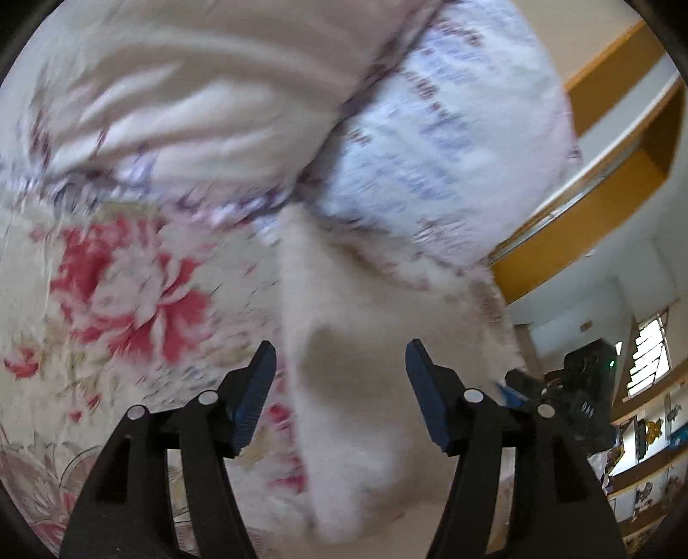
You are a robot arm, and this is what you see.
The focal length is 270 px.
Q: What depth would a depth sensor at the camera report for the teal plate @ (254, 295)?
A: I can't tell, because I don't see any teal plate.
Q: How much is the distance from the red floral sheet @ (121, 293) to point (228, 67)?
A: The distance is about 0.157 m.
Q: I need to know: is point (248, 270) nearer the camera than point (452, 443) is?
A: nope
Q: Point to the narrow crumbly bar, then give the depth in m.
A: The camera can't see the narrow crumbly bar from here.
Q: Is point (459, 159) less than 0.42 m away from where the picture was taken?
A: yep
